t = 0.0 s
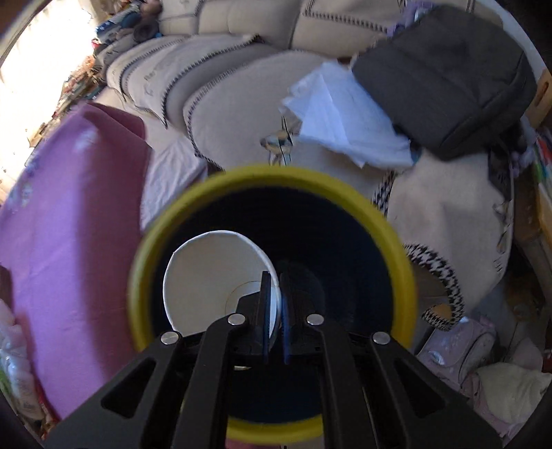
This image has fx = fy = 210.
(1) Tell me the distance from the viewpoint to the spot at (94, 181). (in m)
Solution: Roughly 0.145 m.
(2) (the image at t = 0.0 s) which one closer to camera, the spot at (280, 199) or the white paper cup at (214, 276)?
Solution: Closer: the white paper cup at (214, 276)
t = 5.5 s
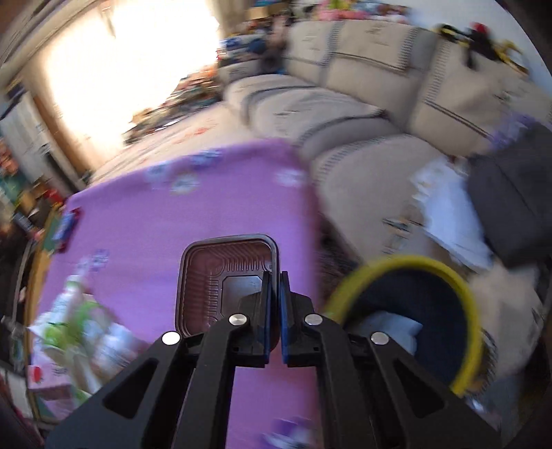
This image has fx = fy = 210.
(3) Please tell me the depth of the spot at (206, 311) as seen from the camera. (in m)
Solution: Estimated at 0.128 m.
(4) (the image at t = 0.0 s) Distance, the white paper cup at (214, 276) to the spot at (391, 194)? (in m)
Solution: 0.361 m or so.
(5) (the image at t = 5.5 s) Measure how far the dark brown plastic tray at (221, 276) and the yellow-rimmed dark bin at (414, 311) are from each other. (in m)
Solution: Approximately 0.352 m.
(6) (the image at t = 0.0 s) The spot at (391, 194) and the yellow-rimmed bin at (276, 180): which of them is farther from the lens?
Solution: The spot at (391, 194), it's more distant.
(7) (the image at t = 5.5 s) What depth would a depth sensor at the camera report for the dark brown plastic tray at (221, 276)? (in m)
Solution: I'd say 0.135 m.
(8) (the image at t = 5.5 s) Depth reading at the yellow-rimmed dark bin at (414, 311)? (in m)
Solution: Depth: 0.298 m.
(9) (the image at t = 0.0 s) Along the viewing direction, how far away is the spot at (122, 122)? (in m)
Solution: Its depth is about 0.219 m.
